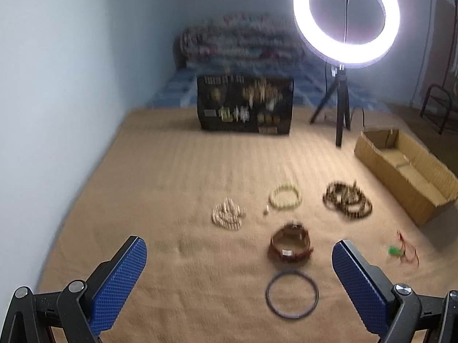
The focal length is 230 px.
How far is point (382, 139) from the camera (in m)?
0.50
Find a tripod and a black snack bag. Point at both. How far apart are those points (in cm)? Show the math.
Tripod: pixel (340, 85), depth ≈ 48.8 cm
Black snack bag: pixel (239, 103), depth ≈ 53.1 cm
Difference across the image ≈ 25.9 cm
Depth difference = 53.1 - 48.8 = 4.3 cm
Straight-line distance = √(difference across the image² + depth difference²) = √(25.9² + 4.3²) = 26.3 cm
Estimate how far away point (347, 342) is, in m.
0.20
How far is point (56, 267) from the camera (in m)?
0.26
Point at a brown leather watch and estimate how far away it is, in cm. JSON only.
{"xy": [289, 242], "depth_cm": 32.3}
